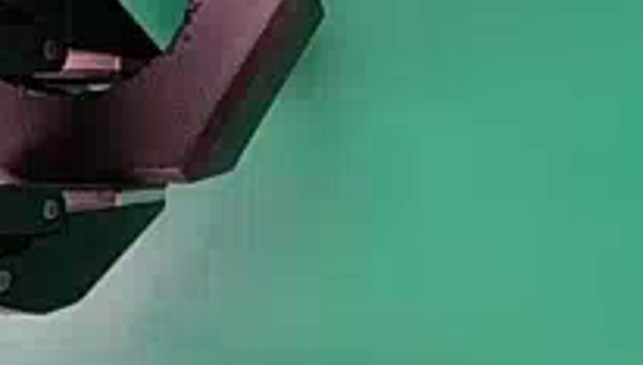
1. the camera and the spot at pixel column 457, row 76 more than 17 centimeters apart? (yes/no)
Yes.
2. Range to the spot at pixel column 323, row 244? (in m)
0.289
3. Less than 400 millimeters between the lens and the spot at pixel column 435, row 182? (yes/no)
Yes.
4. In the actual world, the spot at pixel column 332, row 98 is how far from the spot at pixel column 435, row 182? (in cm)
5.5
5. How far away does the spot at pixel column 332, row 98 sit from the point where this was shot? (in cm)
27.5
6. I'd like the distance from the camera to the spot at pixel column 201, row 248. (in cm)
29.2
